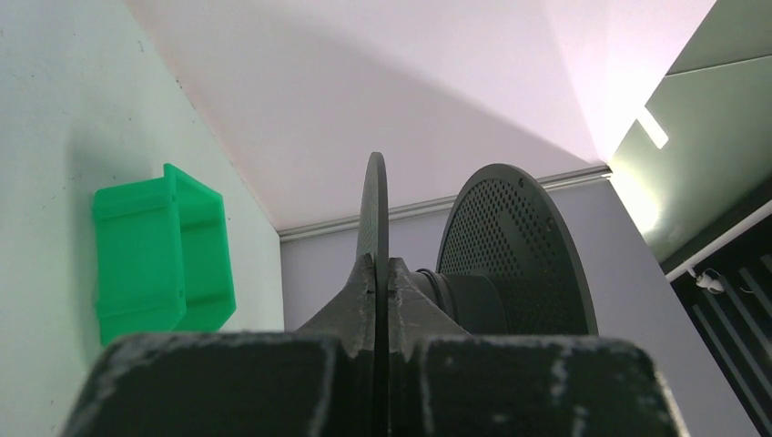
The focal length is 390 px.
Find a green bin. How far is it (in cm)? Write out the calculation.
Position in the image: (159, 216)
Opposite edges: (98, 258), (227, 243)
Apparent size = √((227 − 98)² + (258 − 243)²) = 130 px
True size ≈ 12.8 cm
Distance from the camera = focal length × true size / apparent size = 390 × 12.8 / 130 = 38.4 cm
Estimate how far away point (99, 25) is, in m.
0.430
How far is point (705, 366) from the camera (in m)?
0.842
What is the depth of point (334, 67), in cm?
66.0
